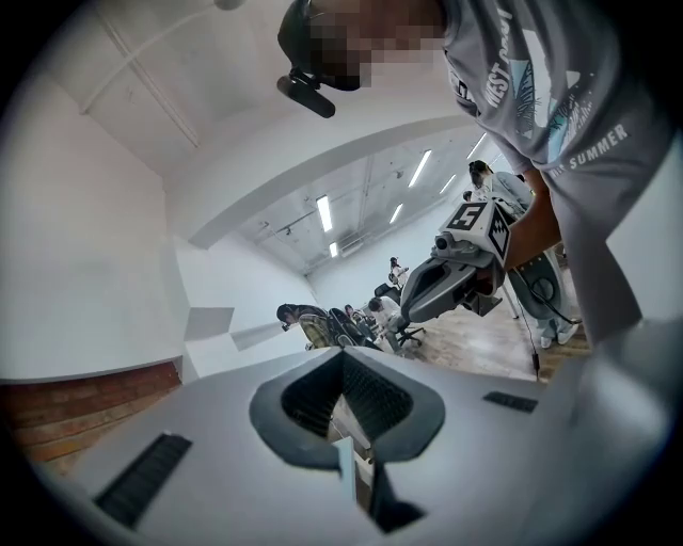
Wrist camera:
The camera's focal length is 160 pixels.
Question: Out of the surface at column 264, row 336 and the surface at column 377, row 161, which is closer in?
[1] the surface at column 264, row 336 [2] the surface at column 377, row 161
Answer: 1

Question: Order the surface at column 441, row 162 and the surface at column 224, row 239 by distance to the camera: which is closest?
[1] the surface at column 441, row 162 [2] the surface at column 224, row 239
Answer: 2

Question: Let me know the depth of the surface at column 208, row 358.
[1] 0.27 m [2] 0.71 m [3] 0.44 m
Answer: 2

